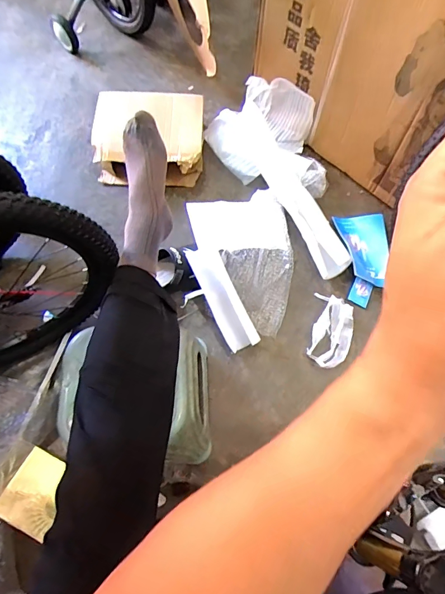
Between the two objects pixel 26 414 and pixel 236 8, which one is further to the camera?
pixel 236 8

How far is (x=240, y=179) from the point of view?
109.9cm

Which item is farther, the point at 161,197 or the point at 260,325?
the point at 260,325

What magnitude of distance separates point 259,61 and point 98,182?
1.956 feet

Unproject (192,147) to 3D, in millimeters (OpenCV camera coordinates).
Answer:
(-85, -416, 1042)

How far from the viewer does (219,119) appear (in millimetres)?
1129

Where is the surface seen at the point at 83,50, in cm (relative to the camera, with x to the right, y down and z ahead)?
(-51.2, -90.8, 138.0)

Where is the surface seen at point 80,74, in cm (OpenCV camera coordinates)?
(-51.2, -80.4, 135.2)

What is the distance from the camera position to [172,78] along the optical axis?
130.6 centimetres

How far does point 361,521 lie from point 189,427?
1.605 ft

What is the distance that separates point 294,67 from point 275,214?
0.398 metres

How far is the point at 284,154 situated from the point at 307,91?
171 millimetres

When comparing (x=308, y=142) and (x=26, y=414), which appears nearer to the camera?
(x=26, y=414)

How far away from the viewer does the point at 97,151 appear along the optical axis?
3.461 feet

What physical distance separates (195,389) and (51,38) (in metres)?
1.400

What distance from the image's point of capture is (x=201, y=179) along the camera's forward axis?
1130 millimetres

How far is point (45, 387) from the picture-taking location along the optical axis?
83.2cm

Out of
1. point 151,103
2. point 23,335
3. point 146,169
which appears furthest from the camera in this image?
point 151,103

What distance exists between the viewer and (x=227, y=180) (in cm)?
114.6

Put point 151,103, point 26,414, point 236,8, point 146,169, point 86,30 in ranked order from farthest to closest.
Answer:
point 236,8
point 86,30
point 151,103
point 26,414
point 146,169

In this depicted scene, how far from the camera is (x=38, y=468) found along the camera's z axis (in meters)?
0.751

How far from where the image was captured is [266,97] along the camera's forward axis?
3.769ft

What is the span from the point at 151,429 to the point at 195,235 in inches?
21.24
